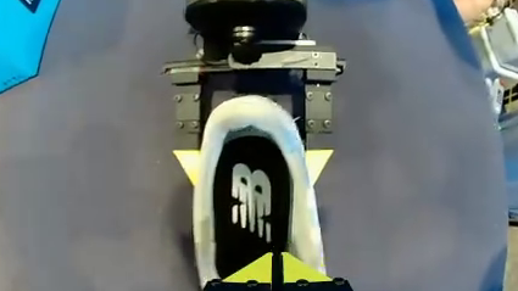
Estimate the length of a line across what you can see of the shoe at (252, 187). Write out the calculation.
Real size ~ 7.2 cm
Endpoints: (194, 193), (312, 181)
Apparent size = sqrt((312 - 194)**2 + (193 - 181)**2) = 119 px
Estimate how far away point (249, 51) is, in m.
0.162
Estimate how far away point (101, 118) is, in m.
0.223
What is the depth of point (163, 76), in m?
0.236
